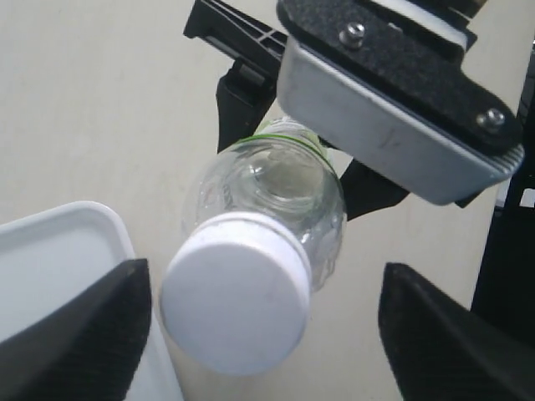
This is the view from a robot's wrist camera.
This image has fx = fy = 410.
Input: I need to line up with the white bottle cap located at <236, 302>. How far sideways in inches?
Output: 0.4 left
